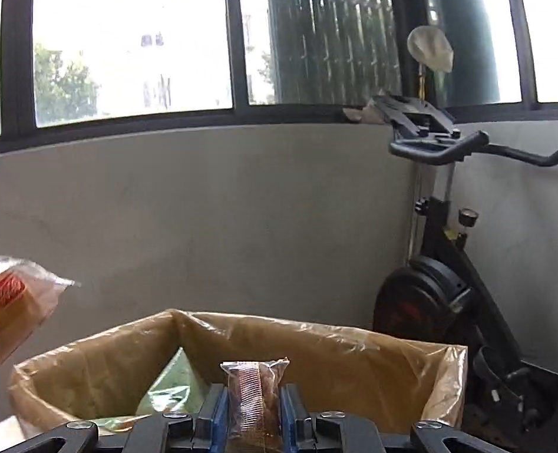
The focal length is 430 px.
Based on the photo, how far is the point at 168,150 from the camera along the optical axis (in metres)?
1.255

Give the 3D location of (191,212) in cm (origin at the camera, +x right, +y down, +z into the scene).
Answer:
(-25.8, -4.4, 129.6)

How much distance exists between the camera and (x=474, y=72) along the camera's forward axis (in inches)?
60.92

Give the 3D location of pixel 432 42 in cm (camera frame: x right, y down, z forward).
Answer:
(60.3, -74.5, 158.0)

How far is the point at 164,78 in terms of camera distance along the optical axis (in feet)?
4.787

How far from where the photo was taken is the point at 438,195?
1338mm

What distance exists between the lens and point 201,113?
57.94 inches

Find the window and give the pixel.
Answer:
(134, 17)

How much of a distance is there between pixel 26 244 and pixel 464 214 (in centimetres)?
124.5

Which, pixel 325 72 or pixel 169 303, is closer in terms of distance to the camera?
pixel 169 303

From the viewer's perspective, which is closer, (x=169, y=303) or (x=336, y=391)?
(x=336, y=391)

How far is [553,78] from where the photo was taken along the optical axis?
47.06 inches

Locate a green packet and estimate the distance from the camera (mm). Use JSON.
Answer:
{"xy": [175, 388], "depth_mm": 366}

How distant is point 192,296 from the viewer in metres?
1.320

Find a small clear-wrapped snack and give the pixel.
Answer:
(254,410)

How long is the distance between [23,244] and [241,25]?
42.56 inches

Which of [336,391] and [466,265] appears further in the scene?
[466,265]

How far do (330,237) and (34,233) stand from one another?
0.938 meters

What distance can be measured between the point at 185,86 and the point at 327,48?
2.028 feet

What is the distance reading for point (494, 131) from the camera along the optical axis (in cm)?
128.0
